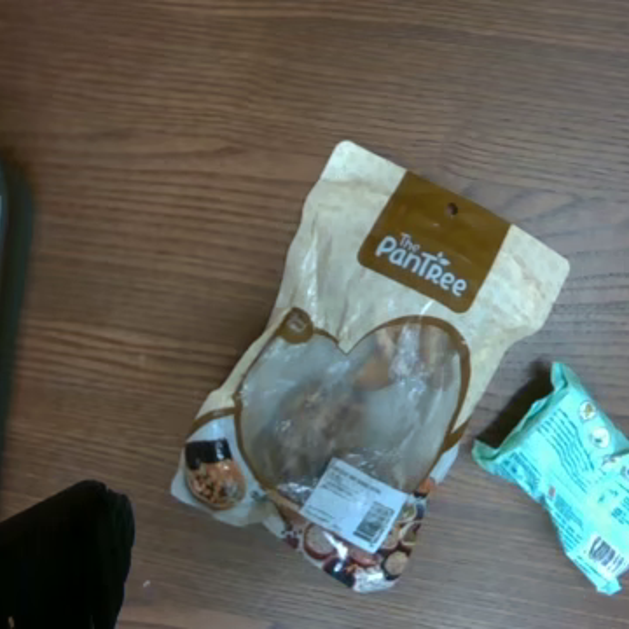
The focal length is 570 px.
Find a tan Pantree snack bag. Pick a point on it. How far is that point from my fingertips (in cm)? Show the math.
Where the fingertips would meet: pixel (384, 516), depth ≈ 9.5 cm
Tan Pantree snack bag: pixel (420, 285), depth ≈ 30.9 cm
Forward = object depth - fingertip depth = 30.9 - 9.5 = 21.4 cm
Right of the fingertips ≈ 1.7 cm
Down from the fingertips ≈ -5.0 cm
Total distance = √(forward² + right² + down²) = √(21.4² + 1.7² + (-5.0)²) = 22.0 cm
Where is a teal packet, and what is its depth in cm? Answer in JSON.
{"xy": [603, 490], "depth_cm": 31.6}
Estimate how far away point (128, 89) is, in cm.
35.2
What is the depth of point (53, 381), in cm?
35.4
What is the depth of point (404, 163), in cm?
34.3
